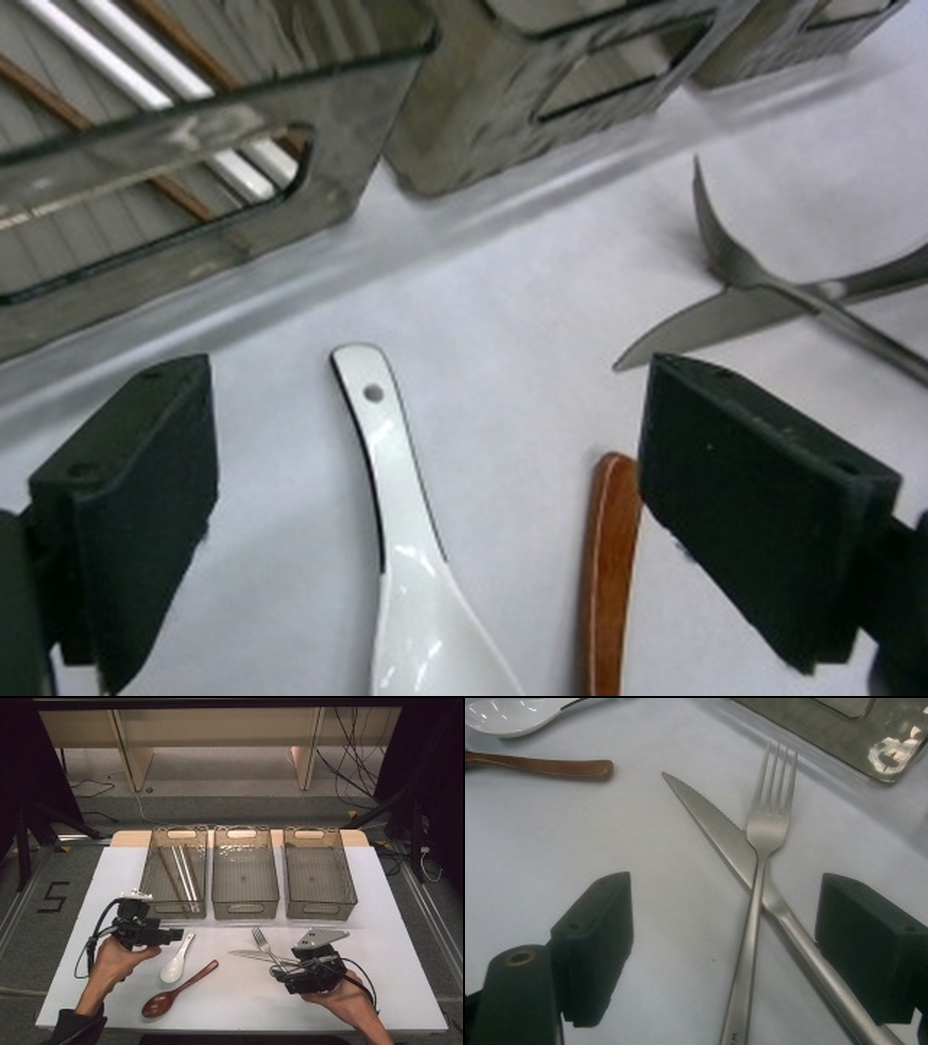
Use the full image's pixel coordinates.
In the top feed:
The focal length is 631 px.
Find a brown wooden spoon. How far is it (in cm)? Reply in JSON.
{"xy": [607, 578], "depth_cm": 18.7}
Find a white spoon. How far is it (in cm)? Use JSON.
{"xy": [404, 535], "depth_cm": 17.6}
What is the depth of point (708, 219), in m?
0.258
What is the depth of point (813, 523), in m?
0.068
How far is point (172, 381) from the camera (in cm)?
9.0
